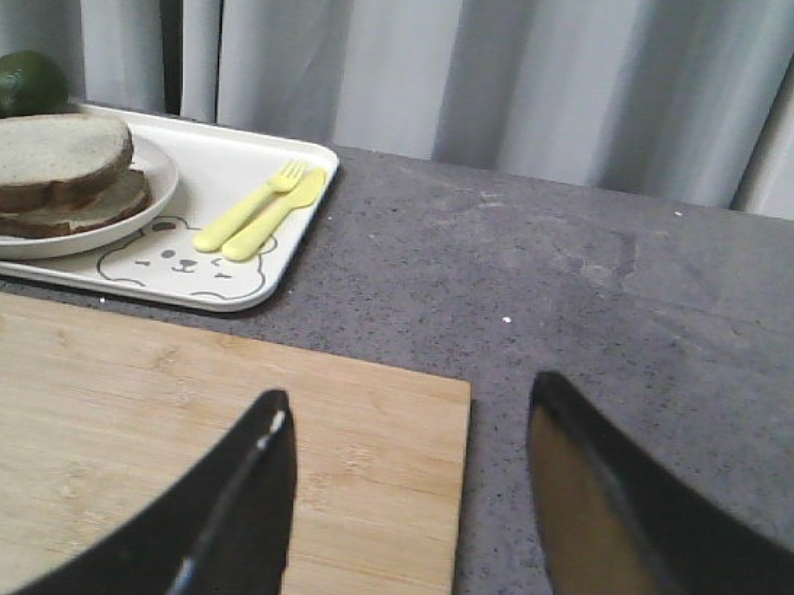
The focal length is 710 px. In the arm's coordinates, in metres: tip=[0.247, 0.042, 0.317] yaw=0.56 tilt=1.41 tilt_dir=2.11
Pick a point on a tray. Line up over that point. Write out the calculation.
Tray: pixel (154, 263)
Going straight down, the gripper lands: below the picture
Offset right in the picture ≈ -0.162 m
Offset up in the picture ≈ 0.342 m
Picture right, in the arm's axes = (cos(yaw), sin(yaw)) = (cos(0.56), sin(0.56)) = (0.847, 0.531)
Picture up, in the arm's axes = (-sin(yaw), cos(yaw)) = (-0.531, 0.847)
Move = offset right * picture right + offset up * picture up = -0.162 * (0.847, 0.531) + 0.342 * (-0.531, 0.847) = (-0.319, 0.204) m
Goal = tip + move = (0.247, 0.042) + (-0.319, 0.204) = (-0.072, 0.246) m
Distance to move = sqrt((-0.319)^2 + 0.204^2) = 0.379 m
Lined up already (within 0.02 m)? 0.379 >= 0.02, so no
